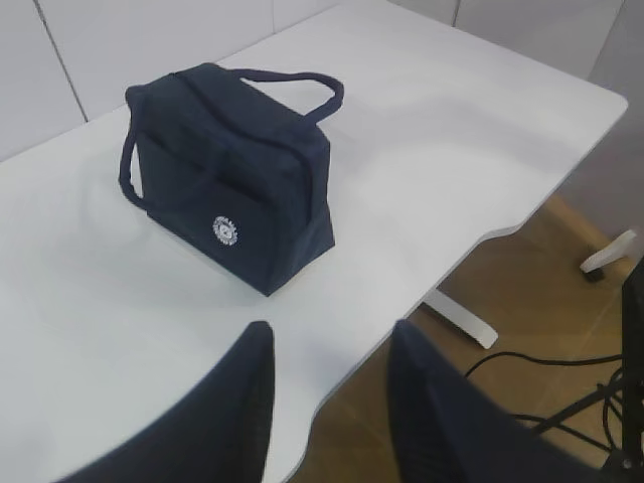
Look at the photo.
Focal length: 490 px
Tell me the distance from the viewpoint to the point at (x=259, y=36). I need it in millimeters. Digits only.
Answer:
933
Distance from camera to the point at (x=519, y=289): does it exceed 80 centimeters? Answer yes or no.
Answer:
yes
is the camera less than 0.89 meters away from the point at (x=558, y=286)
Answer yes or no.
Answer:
no
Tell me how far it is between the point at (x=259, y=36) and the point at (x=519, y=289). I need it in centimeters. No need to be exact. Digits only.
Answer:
104
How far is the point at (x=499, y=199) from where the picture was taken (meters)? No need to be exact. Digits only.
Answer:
0.68
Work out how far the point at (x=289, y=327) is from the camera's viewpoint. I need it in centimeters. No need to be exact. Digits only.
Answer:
54
